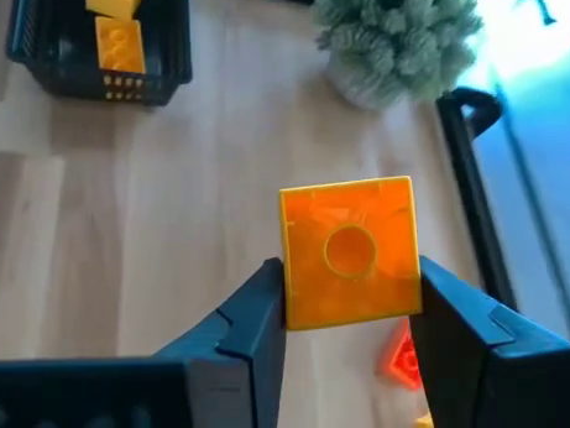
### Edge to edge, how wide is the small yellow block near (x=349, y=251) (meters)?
~0.030 meters

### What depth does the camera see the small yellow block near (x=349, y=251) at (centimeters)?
~9.0 centimeters

